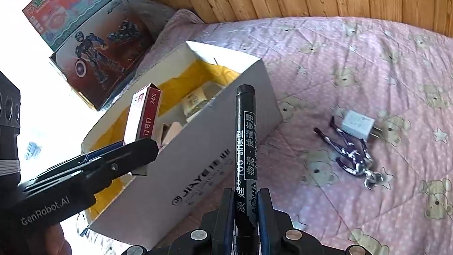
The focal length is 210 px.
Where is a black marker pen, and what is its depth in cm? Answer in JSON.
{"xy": [245, 168], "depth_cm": 12.4}
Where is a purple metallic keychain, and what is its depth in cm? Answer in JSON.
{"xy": [354, 158], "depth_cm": 23.7}
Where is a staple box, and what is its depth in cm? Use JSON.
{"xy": [143, 117], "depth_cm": 14.4}
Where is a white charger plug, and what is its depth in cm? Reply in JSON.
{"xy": [359, 125], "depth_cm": 25.4}
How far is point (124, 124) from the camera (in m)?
0.374
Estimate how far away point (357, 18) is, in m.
0.419
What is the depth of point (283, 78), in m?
0.390
